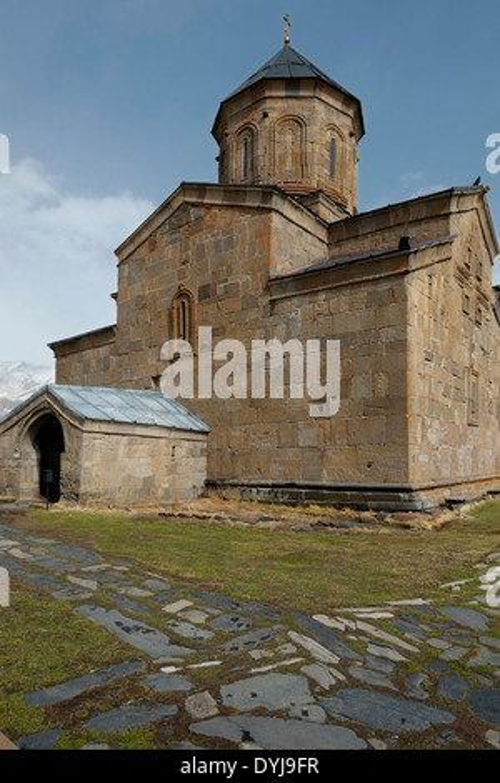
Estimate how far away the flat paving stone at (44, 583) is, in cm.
461.3
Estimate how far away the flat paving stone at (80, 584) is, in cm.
456.6
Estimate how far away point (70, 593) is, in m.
4.236
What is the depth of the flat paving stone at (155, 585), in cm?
455.5
